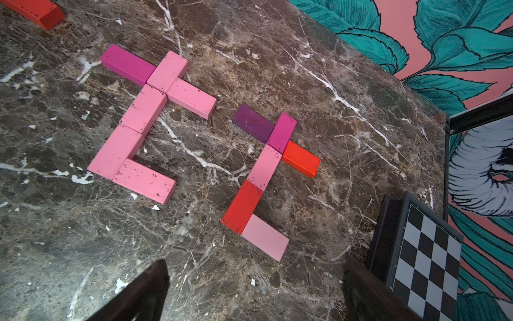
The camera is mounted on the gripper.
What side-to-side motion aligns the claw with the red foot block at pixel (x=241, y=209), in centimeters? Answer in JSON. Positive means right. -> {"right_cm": -1.8}
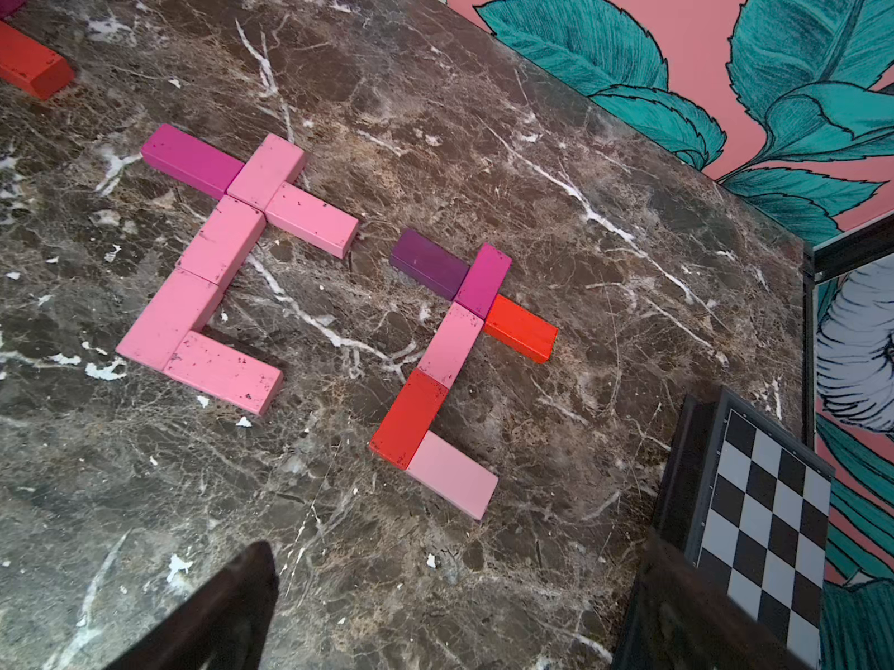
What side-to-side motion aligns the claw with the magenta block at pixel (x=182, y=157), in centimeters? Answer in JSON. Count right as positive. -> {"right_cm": -19.8}
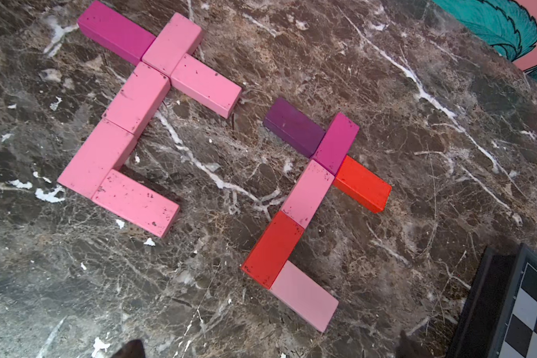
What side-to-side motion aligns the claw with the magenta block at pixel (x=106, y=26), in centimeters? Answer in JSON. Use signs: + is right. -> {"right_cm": -14.9}
